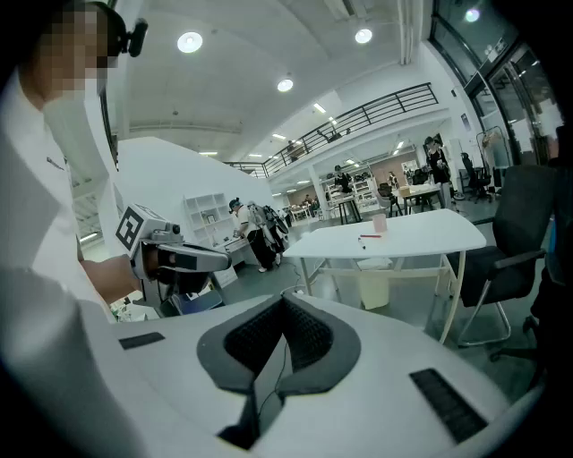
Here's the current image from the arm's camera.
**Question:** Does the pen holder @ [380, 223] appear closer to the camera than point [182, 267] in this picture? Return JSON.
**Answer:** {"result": false}

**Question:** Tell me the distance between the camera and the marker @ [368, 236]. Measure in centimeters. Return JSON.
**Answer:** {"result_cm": 75.9}

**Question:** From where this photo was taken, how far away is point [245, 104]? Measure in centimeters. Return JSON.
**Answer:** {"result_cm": 394.7}

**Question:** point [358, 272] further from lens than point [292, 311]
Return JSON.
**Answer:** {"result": true}

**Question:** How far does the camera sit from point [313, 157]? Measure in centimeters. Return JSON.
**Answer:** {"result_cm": 482.6}

